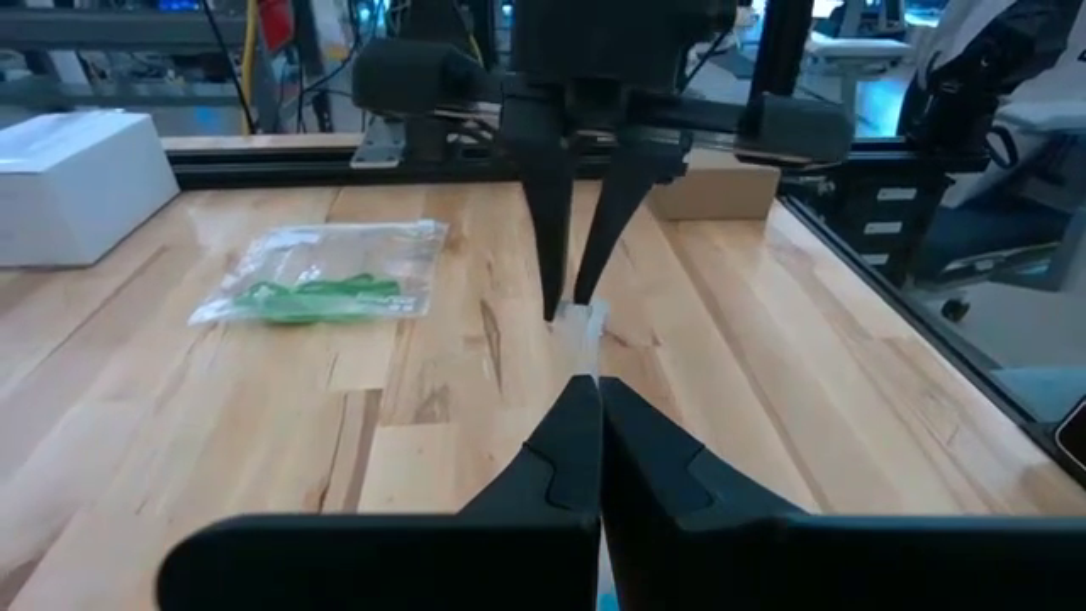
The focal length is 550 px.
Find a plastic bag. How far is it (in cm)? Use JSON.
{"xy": [318, 272], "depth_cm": 43.6}
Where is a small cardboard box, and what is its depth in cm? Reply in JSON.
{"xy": [89, 180], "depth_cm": 44.0}
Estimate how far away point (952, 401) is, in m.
0.327
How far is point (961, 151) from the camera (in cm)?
63.1
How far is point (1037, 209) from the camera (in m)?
1.116
